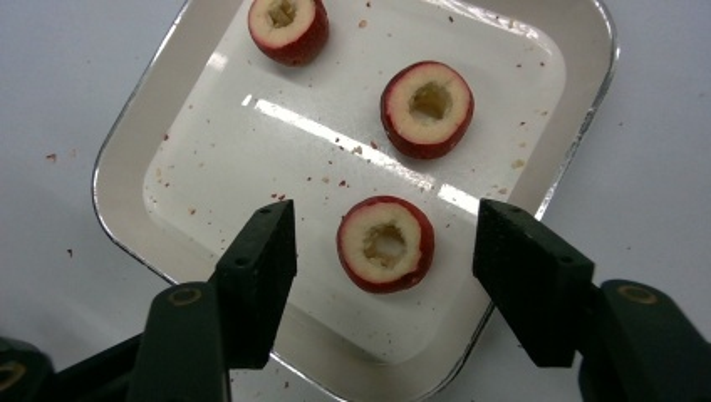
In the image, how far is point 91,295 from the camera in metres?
0.154

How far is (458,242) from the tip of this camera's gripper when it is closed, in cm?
3.0

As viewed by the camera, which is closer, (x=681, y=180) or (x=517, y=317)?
(x=517, y=317)

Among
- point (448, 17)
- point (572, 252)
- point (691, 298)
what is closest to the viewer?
point (572, 252)

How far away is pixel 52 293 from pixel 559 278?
19.4 centimetres

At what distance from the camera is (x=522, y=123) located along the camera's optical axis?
0.126m

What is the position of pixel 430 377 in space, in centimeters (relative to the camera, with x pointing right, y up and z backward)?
(2.2, -5.3, -10.8)

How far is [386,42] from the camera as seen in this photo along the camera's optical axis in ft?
0.460

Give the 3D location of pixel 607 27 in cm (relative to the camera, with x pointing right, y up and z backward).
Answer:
(7.6, 5.2, -10.9)

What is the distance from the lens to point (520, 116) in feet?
0.414

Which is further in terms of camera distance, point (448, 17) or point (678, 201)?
point (448, 17)

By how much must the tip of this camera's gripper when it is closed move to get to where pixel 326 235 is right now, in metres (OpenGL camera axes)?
(-0.019, -0.006, -0.021)

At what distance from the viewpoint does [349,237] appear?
0.112 meters

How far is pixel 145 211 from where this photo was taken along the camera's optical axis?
15.0 centimetres

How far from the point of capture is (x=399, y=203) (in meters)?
0.111

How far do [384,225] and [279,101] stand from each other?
0.231ft

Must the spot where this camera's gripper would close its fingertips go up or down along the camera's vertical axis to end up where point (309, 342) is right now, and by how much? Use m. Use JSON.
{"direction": "down", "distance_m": 0.043}

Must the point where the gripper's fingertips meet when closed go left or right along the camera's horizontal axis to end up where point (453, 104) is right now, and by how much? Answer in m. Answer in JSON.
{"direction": "right", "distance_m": 0.022}

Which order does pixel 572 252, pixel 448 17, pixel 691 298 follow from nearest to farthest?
pixel 572 252
pixel 691 298
pixel 448 17

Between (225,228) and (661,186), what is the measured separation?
0.500ft

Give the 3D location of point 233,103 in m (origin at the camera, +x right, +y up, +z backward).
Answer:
(-0.050, 0.040, -0.150)

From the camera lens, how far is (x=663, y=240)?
0.376 feet

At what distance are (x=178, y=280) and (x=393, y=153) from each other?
88 millimetres

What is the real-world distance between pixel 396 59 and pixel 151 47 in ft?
0.378

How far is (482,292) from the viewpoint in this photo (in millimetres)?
108

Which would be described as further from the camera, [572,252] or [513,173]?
[513,173]

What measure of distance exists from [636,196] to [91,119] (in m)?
0.223
